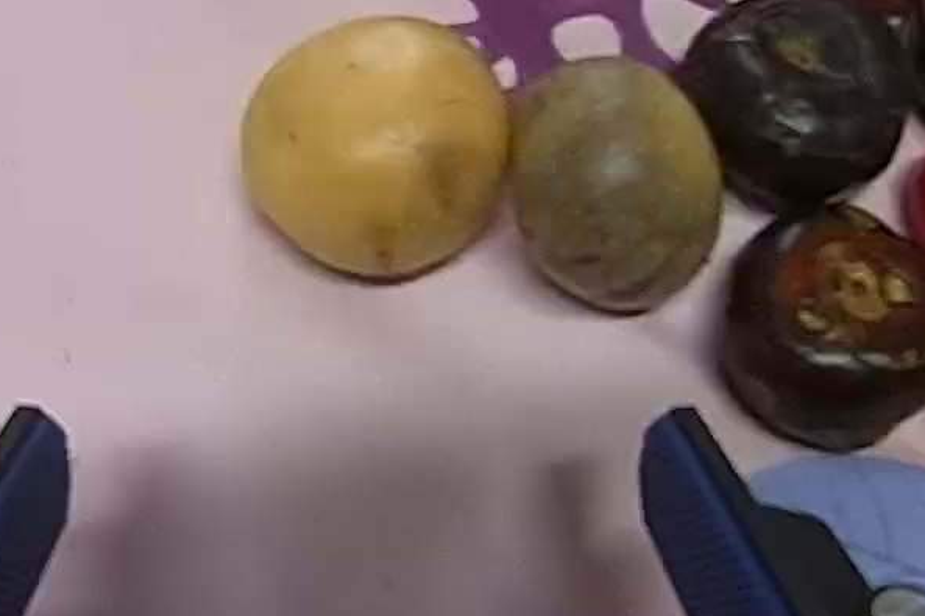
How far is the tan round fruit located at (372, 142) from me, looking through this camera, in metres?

0.149 m

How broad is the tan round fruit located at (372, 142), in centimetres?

4.3 cm

